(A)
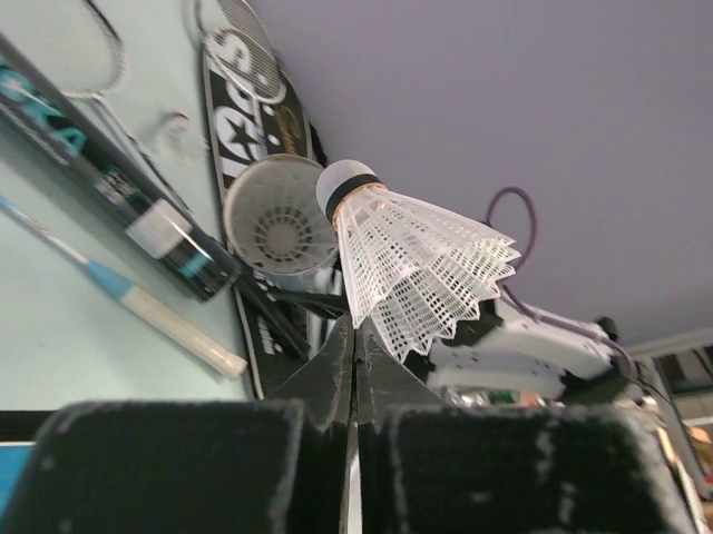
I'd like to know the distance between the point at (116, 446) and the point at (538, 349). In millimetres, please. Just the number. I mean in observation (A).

576

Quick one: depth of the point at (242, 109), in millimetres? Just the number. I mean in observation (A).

732

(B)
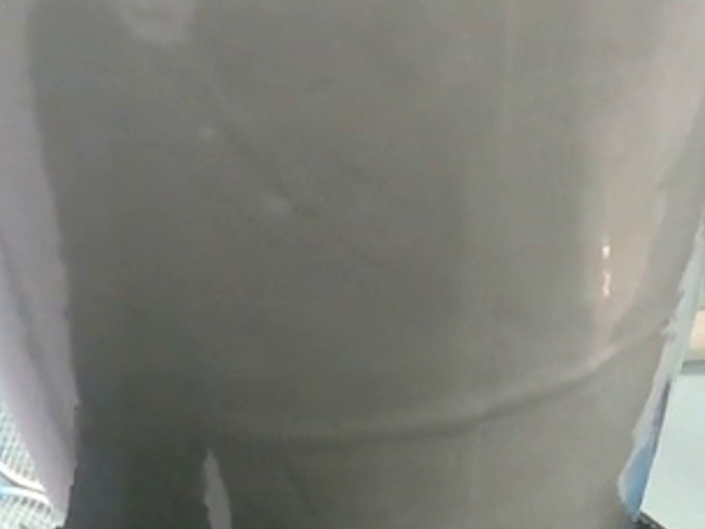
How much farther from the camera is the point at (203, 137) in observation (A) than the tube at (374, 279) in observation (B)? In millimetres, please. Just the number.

593

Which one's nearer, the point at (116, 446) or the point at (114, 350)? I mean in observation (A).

point at (116, 446)

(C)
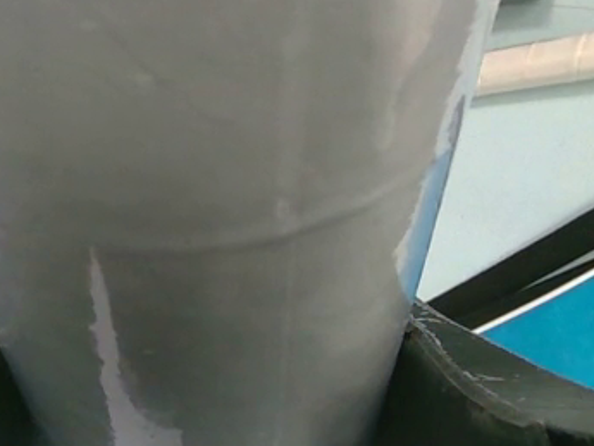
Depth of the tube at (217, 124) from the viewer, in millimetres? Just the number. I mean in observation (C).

58

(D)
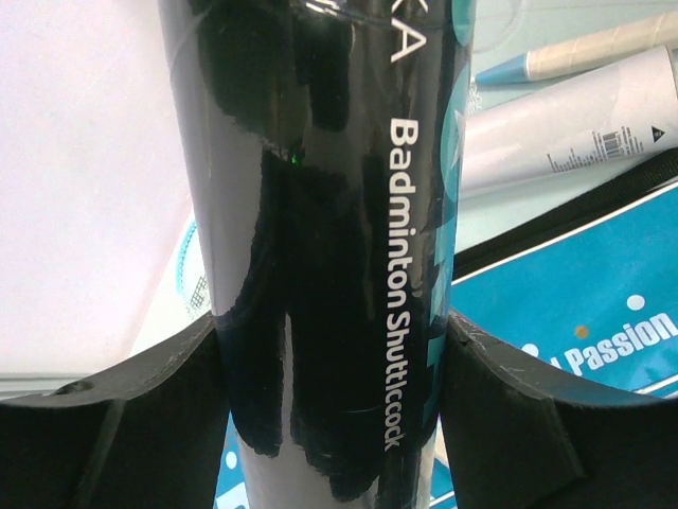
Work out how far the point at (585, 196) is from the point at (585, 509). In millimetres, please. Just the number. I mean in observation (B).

34

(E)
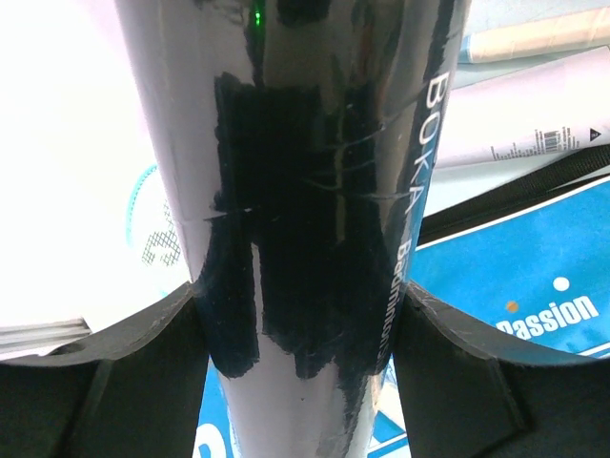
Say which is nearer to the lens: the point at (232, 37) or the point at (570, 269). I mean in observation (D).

point at (232, 37)

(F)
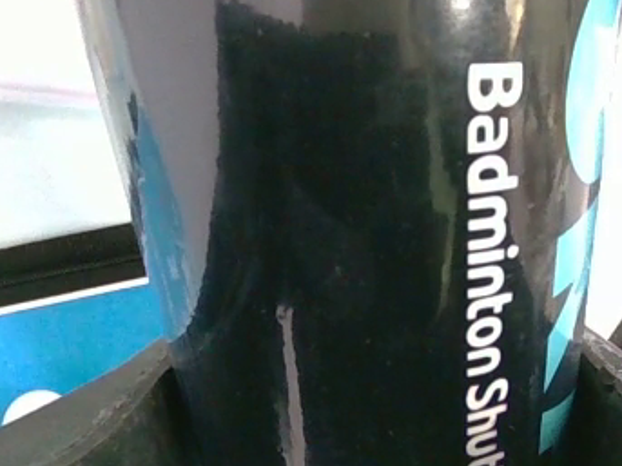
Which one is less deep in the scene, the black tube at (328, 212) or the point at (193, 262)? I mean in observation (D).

black tube at (328, 212)

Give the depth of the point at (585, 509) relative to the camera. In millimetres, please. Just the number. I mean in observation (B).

79

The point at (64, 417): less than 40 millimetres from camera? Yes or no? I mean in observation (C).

No.

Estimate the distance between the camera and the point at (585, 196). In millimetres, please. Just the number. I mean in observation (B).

58

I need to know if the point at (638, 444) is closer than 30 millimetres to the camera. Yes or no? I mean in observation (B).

No.

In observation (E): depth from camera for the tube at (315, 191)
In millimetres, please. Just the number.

68

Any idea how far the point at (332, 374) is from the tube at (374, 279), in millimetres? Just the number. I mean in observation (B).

8

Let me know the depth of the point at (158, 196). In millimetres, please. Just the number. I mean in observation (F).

85

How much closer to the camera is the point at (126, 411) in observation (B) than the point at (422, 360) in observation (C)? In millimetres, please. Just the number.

31

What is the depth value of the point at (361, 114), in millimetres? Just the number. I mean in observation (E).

62

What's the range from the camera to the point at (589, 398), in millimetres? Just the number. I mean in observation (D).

61

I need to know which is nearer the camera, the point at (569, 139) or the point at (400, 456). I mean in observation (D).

point at (400, 456)

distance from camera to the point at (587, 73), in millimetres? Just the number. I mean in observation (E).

236

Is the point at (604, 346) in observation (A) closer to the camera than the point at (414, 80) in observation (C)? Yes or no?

No.

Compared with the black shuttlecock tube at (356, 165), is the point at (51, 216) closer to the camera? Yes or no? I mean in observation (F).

No.

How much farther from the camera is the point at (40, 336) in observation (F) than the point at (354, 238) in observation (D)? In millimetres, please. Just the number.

239

